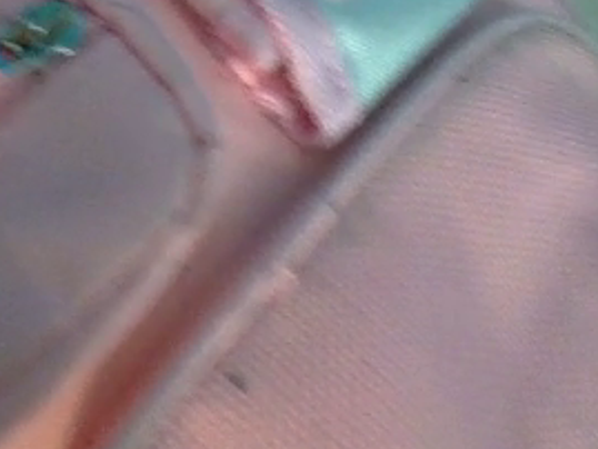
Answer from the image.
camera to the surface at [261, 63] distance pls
0.162 m

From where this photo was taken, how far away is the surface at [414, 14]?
0.194 m

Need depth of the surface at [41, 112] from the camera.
0.135 m

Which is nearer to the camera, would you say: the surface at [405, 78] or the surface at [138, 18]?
the surface at [138, 18]

